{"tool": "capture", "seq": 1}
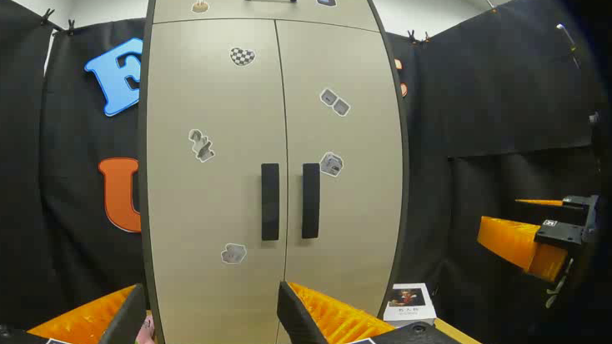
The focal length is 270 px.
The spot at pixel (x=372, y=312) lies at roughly five hundred fifty-eight millimetres from the camera.
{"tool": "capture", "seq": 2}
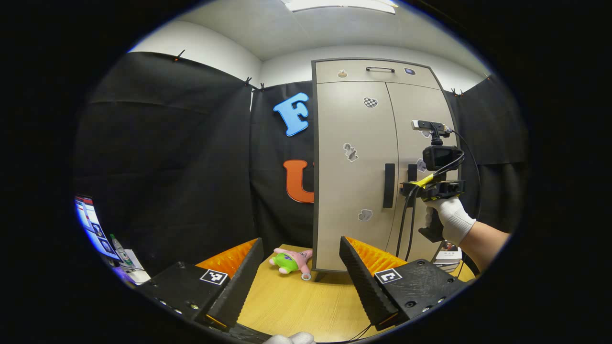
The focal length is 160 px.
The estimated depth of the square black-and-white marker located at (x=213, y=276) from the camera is sixty millimetres.
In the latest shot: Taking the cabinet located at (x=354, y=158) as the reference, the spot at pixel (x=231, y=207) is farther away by four hundred one millimetres.
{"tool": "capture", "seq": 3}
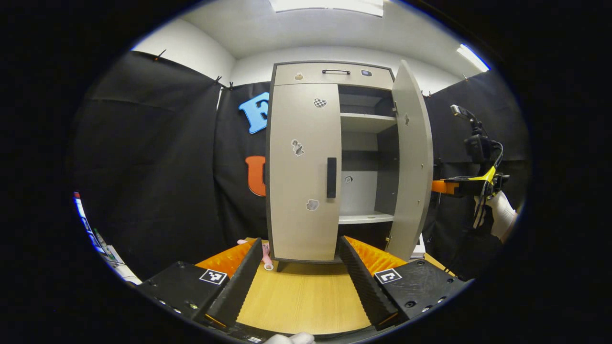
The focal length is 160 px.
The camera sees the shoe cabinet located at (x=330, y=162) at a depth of four hundred seventy-nine millimetres.
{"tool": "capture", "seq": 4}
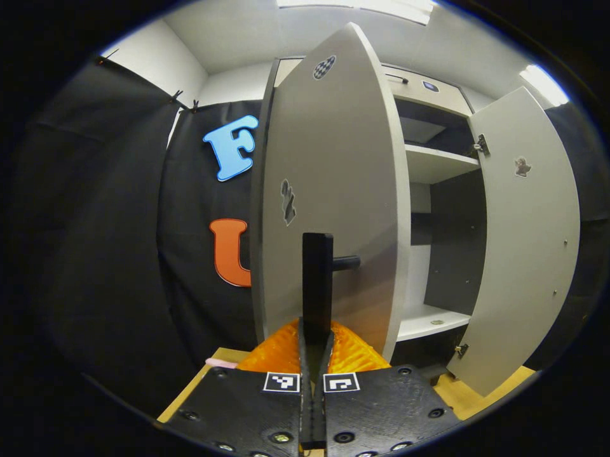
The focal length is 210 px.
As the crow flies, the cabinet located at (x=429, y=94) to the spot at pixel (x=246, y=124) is seven hundred fifteen millimetres.
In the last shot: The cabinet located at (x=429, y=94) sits three hundred four millimetres from the camera.
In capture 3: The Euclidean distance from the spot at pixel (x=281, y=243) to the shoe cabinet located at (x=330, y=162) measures three hundred ninety-five millimetres.
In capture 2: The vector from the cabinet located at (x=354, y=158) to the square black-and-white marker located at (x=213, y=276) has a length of four hundred forty-four millimetres.
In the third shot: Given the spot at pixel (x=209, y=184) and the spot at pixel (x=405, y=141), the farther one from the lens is the spot at pixel (x=209, y=184).
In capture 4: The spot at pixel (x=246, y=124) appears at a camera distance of seven hundred forty-seven millimetres.
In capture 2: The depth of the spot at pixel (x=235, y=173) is eight hundred seventy-two millimetres.
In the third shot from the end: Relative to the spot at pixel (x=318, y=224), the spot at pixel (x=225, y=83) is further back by two hundred thirty-one millimetres.
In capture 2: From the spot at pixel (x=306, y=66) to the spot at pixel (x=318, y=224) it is one thousand four hundred forty-seven millimetres.
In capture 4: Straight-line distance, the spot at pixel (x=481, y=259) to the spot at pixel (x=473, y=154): two hundred seventy-six millimetres.
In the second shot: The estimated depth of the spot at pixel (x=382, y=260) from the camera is eighty-nine millimetres.
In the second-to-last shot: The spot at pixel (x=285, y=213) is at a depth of five hundred thirty-one millimetres.
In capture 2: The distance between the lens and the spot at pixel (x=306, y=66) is one thousand eighty-eight millimetres.
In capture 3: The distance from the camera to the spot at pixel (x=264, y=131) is nine hundred fifty-eight millimetres.
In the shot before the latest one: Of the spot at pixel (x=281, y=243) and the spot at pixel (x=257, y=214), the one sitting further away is the spot at pixel (x=257, y=214).
